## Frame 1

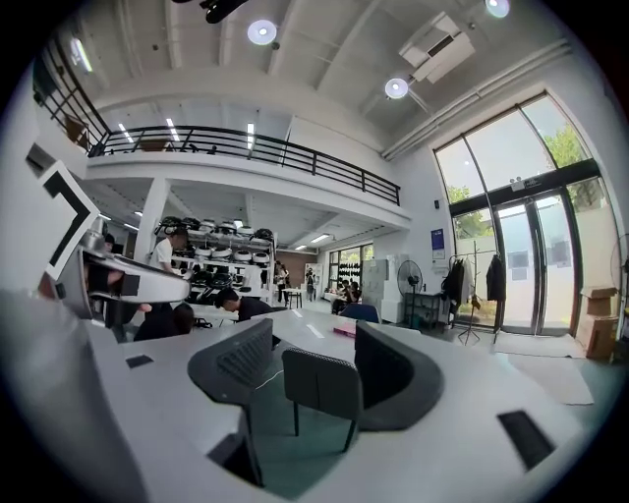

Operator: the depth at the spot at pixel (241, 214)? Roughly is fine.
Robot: 388 centimeters.
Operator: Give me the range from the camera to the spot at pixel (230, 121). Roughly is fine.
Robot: 342 centimeters.
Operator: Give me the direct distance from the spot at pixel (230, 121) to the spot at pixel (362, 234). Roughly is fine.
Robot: 584 centimeters.
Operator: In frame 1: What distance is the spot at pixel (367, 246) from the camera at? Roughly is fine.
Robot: 533 centimeters.
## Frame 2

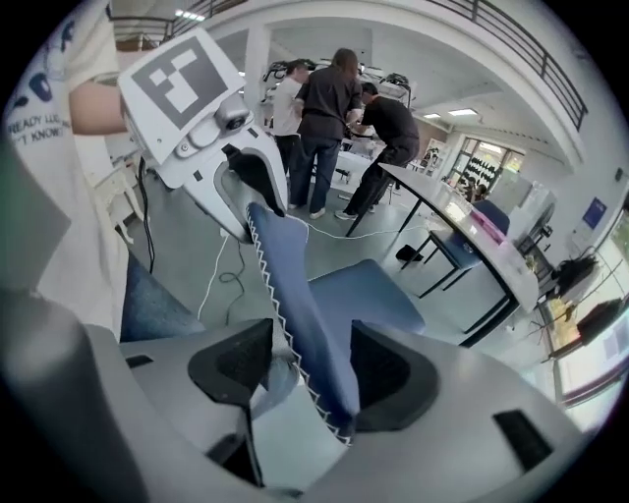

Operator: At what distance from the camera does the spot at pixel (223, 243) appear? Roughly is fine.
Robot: 122 centimeters.
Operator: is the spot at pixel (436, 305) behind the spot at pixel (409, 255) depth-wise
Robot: No.
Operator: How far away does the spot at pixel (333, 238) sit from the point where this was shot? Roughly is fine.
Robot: 146 centimeters.
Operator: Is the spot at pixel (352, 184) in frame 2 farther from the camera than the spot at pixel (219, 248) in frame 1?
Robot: Yes.
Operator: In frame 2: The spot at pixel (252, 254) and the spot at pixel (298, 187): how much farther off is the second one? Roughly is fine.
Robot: 28 centimeters.
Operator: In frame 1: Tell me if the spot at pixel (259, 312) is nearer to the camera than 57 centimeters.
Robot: No.
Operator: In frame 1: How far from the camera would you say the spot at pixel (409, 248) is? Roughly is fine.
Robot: 357 centimeters.
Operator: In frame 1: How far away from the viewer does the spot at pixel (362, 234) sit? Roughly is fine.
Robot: 517 centimeters.
